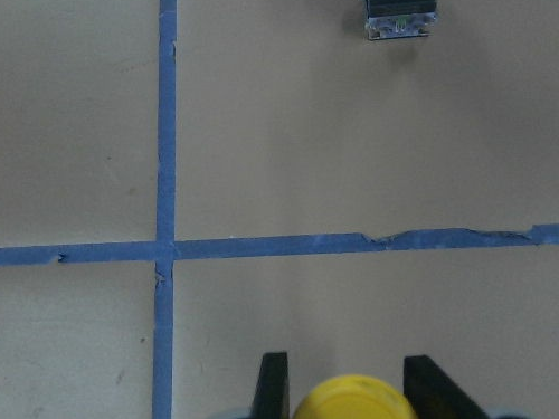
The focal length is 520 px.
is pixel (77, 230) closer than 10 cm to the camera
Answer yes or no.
No
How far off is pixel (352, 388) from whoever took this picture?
Depth: 14 cm.
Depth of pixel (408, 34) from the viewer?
Depth: 27 cm.
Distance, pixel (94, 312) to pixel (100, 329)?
About 1 cm apart.
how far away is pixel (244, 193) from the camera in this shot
Looks like 27 cm.
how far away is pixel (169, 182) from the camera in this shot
It's roughly 28 cm from the lens.
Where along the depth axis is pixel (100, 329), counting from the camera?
Close to 28 cm.
